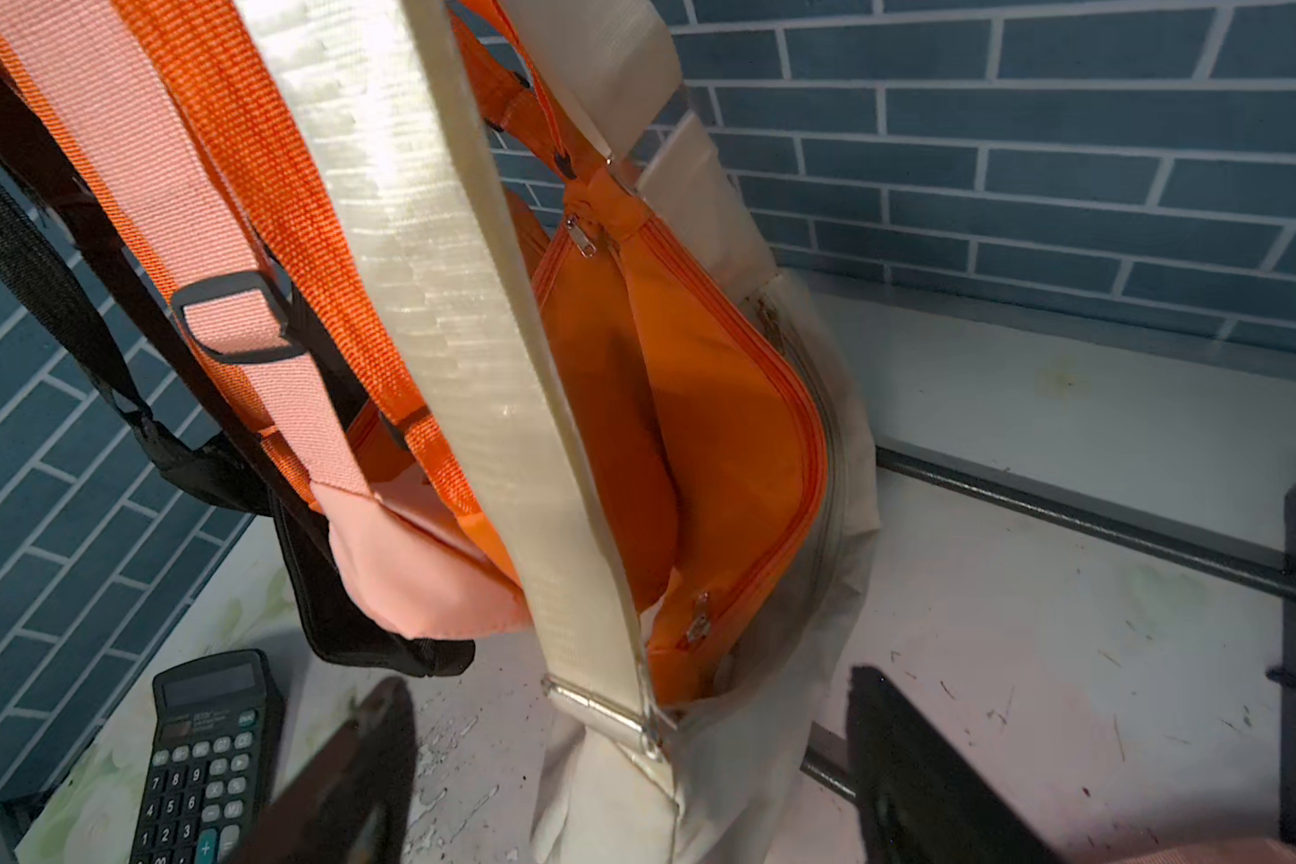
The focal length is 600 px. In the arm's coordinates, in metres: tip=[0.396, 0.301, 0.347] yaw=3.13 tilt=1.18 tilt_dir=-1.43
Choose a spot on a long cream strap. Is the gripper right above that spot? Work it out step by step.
Long cream strap: at (385, 186)
Going straight down, the gripper lands at: (823, 830)
Offset right in the image ≈ -0.016 m
Offset up in the image ≈ 0.055 m
Image right, in the arm's axes = (cos(yaw), sin(yaw)) = (cos(3.13), sin(3.13)) = (-1.000, 0.012)
Image up, in the arm's axes = (-sin(yaw), cos(yaw)) = (-0.012, -1.000)
Move = offset right × image right + offset up × image up = -0.016 × (-1.000, 0.012) + 0.055 × (-0.012, -1.000) = (0.015, -0.055) m
New position = tip + move = (0.396, 0.301) + (0.015, -0.055) = (0.411, 0.246) m
Length of the move = √(0.015² + (-0.055)²) = 0.057 m
Lined up (within 0.02 m)? 0.057 ≥ 0.02, so no
